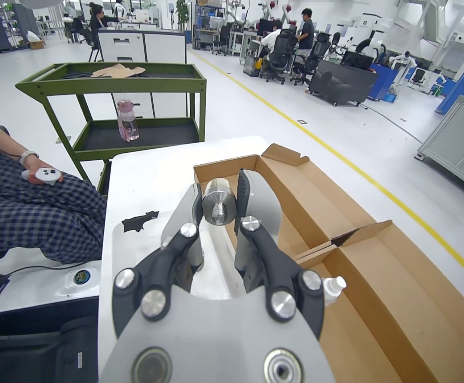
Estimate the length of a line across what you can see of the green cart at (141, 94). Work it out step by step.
Real size ~ 75.1 cm
Edges: (60, 139), (194, 66)
Apparent size = sqrt((194 - 60)**2 + (139 - 66)**2) = 153 px
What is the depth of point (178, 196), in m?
0.494
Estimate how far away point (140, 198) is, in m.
0.475
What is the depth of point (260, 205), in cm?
10.4
